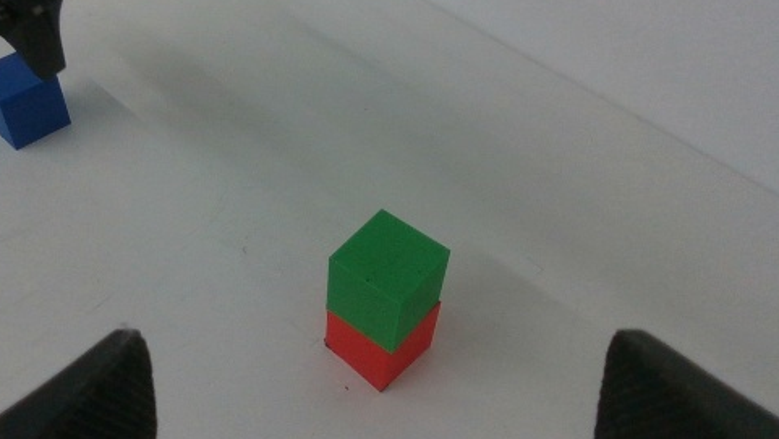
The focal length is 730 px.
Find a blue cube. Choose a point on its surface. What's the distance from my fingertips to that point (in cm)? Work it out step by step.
Where the fingertips would meet: pixel (379, 386), depth ≈ 11.9 cm
Blue cube: pixel (18, 99), depth ≈ 58.3 cm
Forward = object depth − fingertip depth = 58.3 − 11.9 = 46.4 cm
Right of the fingertips ≈ -26.0 cm
Down from the fingertips ≈ -10.4 cm
Distance = √(forward² + right² + down²) = √(46.4² + (-26.0)² + (-10.4)²) = 54.2 cm
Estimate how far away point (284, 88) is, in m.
0.668
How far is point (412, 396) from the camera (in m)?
0.464
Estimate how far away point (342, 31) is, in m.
0.734
